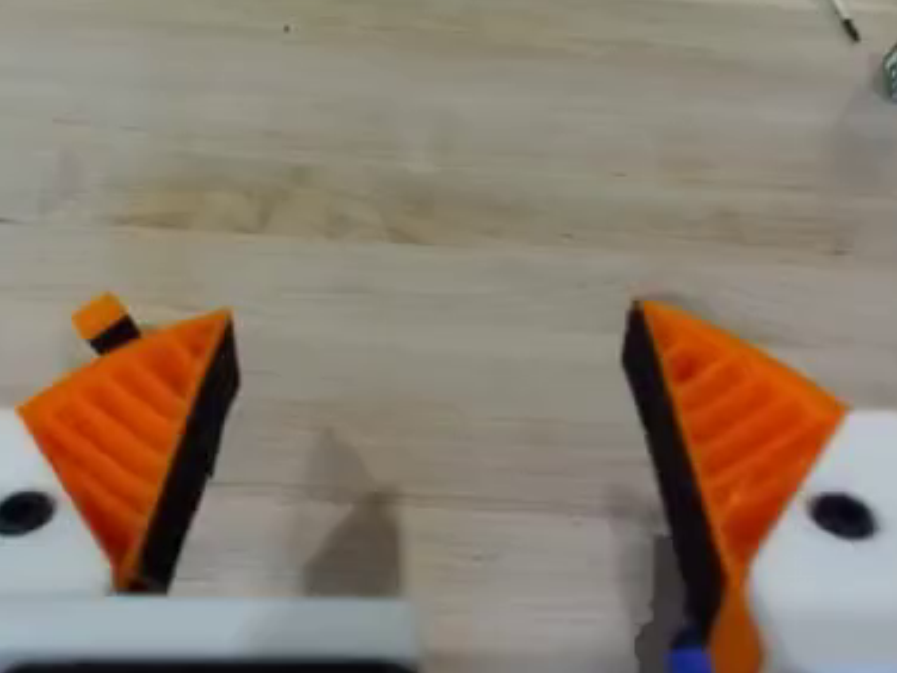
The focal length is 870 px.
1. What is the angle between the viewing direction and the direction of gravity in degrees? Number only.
22
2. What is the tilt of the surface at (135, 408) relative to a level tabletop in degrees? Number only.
37
